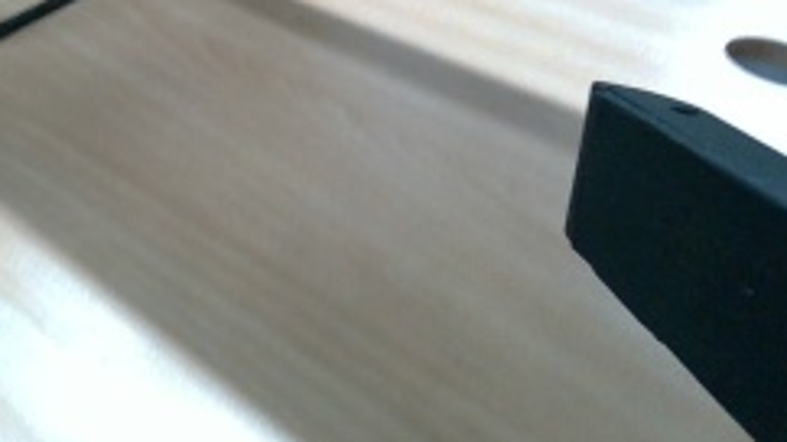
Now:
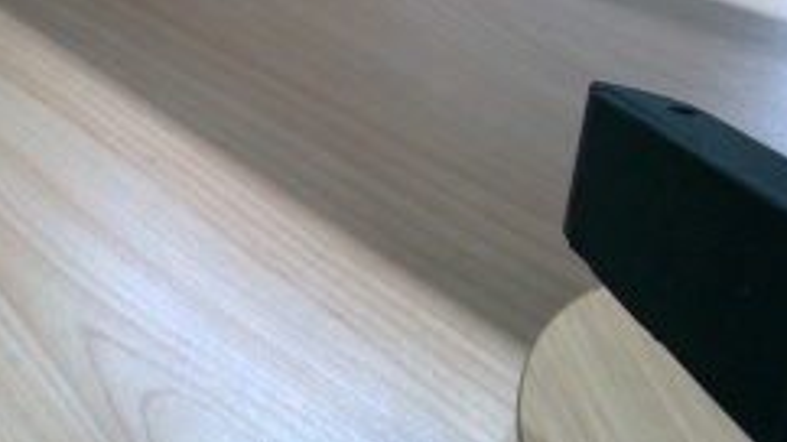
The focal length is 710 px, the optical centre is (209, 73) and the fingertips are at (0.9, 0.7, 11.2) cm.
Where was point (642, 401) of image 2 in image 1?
out of view
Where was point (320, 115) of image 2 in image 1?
[286, 297]
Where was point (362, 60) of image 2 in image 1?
[328, 225]
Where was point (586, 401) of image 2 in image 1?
out of view
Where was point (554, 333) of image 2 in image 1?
out of view
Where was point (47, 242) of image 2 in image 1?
out of view
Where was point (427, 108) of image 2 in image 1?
[398, 288]
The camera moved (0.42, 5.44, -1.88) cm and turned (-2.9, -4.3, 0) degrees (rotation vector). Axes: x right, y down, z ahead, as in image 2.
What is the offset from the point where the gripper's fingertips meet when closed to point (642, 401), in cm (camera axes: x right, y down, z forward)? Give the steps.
Same point in image 1: out of view, so can't triangulate
Depth ≈ 11.3 cm
Right of the camera = (x − centre x) × depth ÷ focal length = (642 − 209) × 11.3 ÷ 710 = 6.9 cm
Down from the camera = (y − centre y) × depth ÷ focal length = (401 − 73) × 11.3 ÷ 710 = 5.2 cm
From the fingertips = (right, down, depth) − fingertips = (6.9, 5.2, 11.3) − (0.9, 0.7, 11.2) = (6.0, 4.5, 0.1) cm
Between the fingers? no
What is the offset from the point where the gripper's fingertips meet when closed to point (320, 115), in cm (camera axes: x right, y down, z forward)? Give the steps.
Same point in image 1: (286, 297)
Lens distortion: small
Without the rotation = (286, 297) rotated by (2.9, 4.3, 0) degrees = (339, 260)
Shift in y = 260 − 115 = 145 px
Pixels from centre = 260 − 73 = 187 px
Depth = (focal length × move down − pixels from centre × move ahead) ÷ shift = (710 × 5.44 − 187 × (-1.88)) ÷ 145 = (3862.4 − (-351.56)) ÷ 145 = 4213.96 ÷ 145 = 29.1 cm
Right of the camera = (x − centre x) × depth ÷ focal length = (320 − 209) × 29.1 ÷ 710 = 4.5 cm
Down from the camera = (y − centre y) × depth ÷ focal length = (115 − 73) × 29.1 ÷ 710 = 1.7 cm
From the fingertips = (right, down, depth) − fingertips = (4.5, 1.7, 29.1) − (0.9, 0.7, 11.2) = (3.6, 1.0, 17.9) cm
Between the fingers? no
